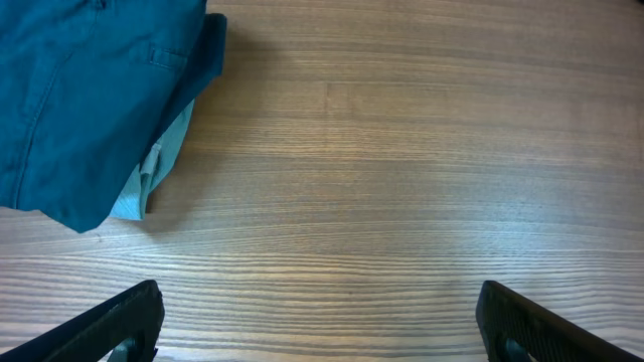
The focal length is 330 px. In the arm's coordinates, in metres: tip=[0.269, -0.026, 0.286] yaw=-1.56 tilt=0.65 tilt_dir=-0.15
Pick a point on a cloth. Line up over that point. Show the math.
Cloth: at (111, 61)
Going straight down, the gripper lands at: (289, 255)
Offset right in the picture ~ -0.141 m
Offset up in the picture ~ 0.147 m
Picture right, in the arm's axes = (cos(yaw), sin(yaw)) = (cos(-1.56), sin(-1.56)) = (0.011, -1.000)
Picture up, in the arm's axes = (-sin(yaw), cos(yaw)) = (1.000, 0.011)
Move = offset right * picture right + offset up * picture up = -0.141 * (0.011, -1.000) + 0.147 * (1.000, 0.011) = (0.145, 0.143) m
New position = tip + move = (0.269, -0.026) + (0.145, 0.143) = (0.414, 0.117) m
Length of the move = sqrt(0.145**2 + 0.143**2) = 0.204 m
Lined up already (within 0.02 m)? 0.204 >= 0.02, so no
